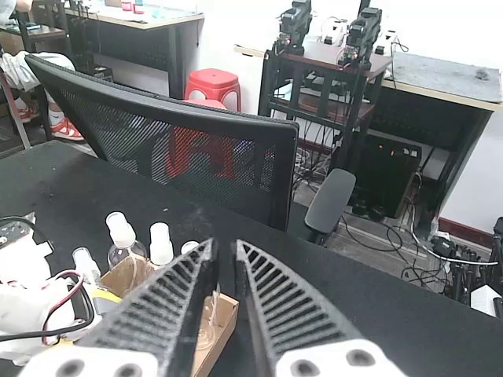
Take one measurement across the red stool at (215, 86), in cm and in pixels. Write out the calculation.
True size ≈ 28.2 cm
Opposite edges: (189, 80), (240, 93)
Apparent size = √((240 − 189)² + (93 − 80)²) = 53 px
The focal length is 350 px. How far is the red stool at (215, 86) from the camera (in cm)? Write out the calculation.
Distance from the camera = focal length × true size / apparent size = 350 × 28.2 / 53 = 186.2 cm
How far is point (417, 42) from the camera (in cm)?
138.8
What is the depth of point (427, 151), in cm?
152.3
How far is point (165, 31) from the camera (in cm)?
191.6
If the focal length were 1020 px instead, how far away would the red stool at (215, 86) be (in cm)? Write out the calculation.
Distance from the camera = focal length × true size / apparent size = 1020 × 28.2 / 53 = 542.7 cm
